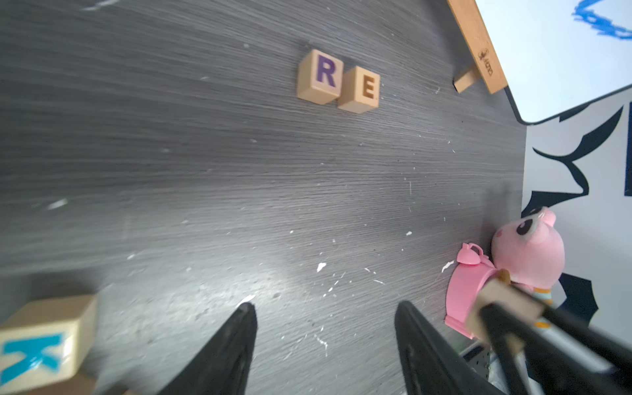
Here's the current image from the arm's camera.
Input: How far should I advance the hand so its fingertips are level with the pink cup near (x=468, y=290)? Roughly is fine.
Output: 17cm.
Input: Relative to the gripper, how far over to the left or right is the pink cup near (x=468, y=290)? Roughly is fine.
Output: Right: 22cm.
